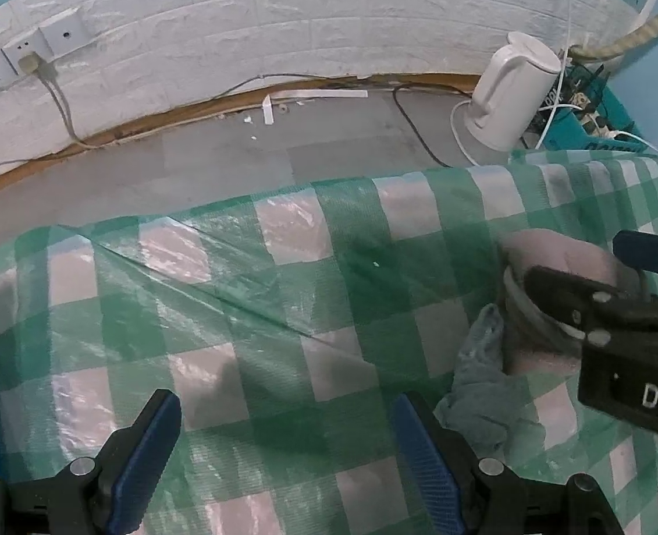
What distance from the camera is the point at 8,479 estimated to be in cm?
10.7

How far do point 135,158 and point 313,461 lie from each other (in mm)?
705

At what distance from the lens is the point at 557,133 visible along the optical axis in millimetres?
694

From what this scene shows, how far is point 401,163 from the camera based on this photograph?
0.679 m

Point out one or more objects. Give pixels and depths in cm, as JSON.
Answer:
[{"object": "crumpled blue-grey cloth", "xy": [479, 390], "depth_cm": 13.7}]

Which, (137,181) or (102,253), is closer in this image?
(102,253)

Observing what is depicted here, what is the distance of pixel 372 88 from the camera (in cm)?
74.1

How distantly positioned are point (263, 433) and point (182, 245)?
94 mm

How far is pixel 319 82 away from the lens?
702mm

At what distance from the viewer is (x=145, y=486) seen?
68mm

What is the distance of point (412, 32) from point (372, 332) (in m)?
0.706

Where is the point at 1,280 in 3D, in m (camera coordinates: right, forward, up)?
(-0.190, 0.144, -0.002)

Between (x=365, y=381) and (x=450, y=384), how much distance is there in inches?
1.76

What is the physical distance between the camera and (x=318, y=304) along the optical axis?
0.164m

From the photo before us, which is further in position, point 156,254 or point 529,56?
point 529,56

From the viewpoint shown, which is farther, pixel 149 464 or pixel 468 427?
pixel 468 427

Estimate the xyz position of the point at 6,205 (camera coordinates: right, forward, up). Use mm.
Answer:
(-745, 573, 170)

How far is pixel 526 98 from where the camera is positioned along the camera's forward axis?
0.577 m
